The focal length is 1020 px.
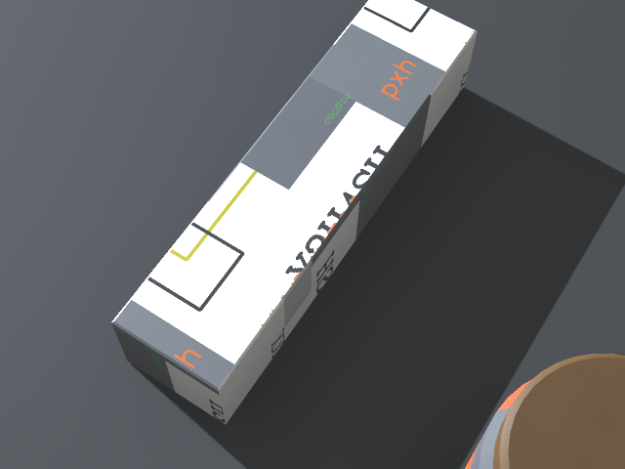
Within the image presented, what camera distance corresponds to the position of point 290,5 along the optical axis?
0.482 metres

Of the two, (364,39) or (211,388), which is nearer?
(211,388)

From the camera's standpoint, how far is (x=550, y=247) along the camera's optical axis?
0.424 meters

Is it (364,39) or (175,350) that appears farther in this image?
(364,39)

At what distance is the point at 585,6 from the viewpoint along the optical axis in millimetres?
483

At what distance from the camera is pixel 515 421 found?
282mm

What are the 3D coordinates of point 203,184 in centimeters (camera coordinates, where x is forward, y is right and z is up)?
(43.6, -4.7, 2.2)

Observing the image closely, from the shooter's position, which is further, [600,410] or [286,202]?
[286,202]

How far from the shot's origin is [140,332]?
1.184 ft

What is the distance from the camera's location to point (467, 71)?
450 millimetres

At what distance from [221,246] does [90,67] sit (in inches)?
5.35

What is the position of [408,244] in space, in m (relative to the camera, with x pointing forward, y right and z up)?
(0.423, 0.040, -0.004)

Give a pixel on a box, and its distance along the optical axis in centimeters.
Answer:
[294,205], 38.5 centimeters

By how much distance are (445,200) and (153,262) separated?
12.6 centimetres

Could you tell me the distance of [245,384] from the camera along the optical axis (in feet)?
1.252

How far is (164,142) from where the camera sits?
44.5 centimetres

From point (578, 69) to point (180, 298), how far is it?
220 millimetres

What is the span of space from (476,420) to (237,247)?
0.369ft
